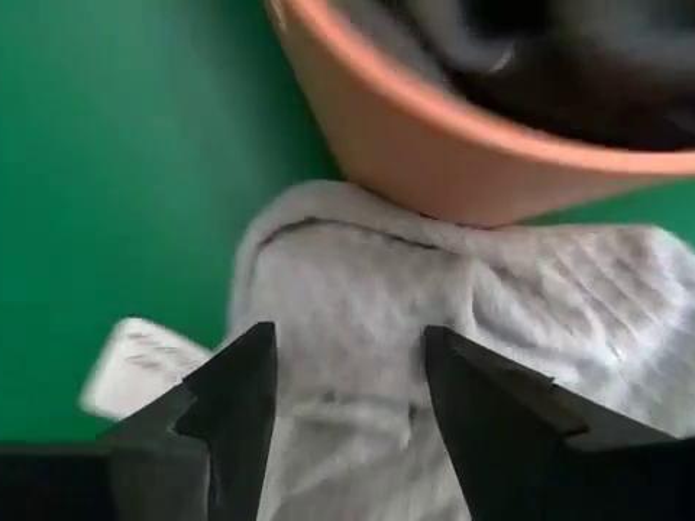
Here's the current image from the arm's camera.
### how much deeper in the frame is pixel column 64, row 183 than pixel column 298, row 245
Reply in plain English.
The depth of pixel column 64, row 183 exceeds that of pixel column 298, row 245 by 4.1 centimeters.

### What's the straight distance from pixel column 255, row 133 over to pixel column 351, row 323? Reply in plain English.
The direct distance between pixel column 255, row 133 and pixel column 351, row 323 works out to 9.2 centimeters.

### Distance of pixel column 255, row 133 from the lens? Reply in plain English.
The image puts pixel column 255, row 133 at a depth of 17.9 centimeters.

### Can you tell how far pixel column 271, row 67 is from the camera? Reply in plain English.
The camera depth at pixel column 271, row 67 is 18.3 centimeters.

### I need the actual distance from pixel column 271, row 67 to pixel column 298, row 245, not the on-screen one. Reply in plain English.
Straight-line distance, pixel column 271, row 67 to pixel column 298, row 245: 9.0 centimeters.

